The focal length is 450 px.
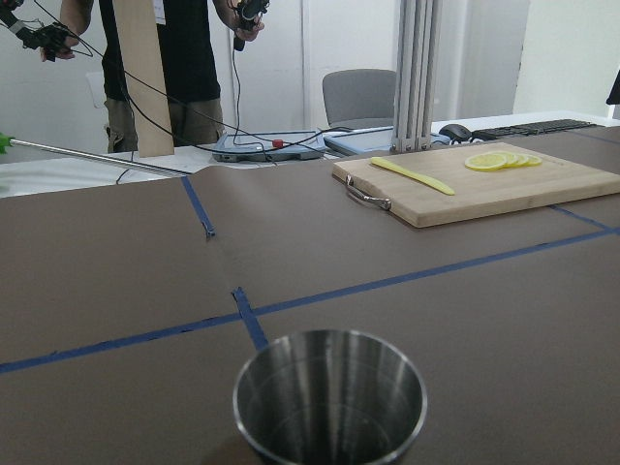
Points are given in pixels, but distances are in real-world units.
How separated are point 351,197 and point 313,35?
7.125 ft

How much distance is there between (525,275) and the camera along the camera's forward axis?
0.395 meters

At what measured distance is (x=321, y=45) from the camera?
252.2cm

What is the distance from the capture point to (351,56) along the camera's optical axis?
2.611 meters

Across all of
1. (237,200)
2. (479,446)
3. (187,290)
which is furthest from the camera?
(237,200)

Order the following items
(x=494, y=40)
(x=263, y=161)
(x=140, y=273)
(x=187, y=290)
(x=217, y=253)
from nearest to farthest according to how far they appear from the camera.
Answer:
1. (x=187, y=290)
2. (x=140, y=273)
3. (x=217, y=253)
4. (x=263, y=161)
5. (x=494, y=40)

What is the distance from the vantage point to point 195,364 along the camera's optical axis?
29.7cm

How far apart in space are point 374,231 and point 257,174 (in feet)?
0.876

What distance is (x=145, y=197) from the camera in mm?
605

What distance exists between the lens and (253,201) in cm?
58.0

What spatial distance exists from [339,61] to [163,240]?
2371 mm

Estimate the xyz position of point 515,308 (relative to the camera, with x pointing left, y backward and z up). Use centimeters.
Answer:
(-15.9, -34.8, -5.7)

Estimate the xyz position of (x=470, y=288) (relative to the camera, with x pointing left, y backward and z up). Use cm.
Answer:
(-13.4, -37.8, -4.5)

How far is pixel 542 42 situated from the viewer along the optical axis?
2.243 m

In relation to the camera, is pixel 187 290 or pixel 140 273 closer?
pixel 187 290

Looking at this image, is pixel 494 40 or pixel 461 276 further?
pixel 494 40

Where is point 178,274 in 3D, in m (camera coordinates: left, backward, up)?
(0.119, -0.408, -0.036)

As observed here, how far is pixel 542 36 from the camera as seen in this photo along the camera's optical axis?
7.334 feet

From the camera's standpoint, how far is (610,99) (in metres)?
1.050

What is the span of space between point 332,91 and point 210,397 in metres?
2.106

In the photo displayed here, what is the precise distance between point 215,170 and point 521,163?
445mm

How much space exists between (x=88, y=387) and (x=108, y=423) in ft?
0.122

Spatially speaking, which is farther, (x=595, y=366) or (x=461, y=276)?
(x=461, y=276)
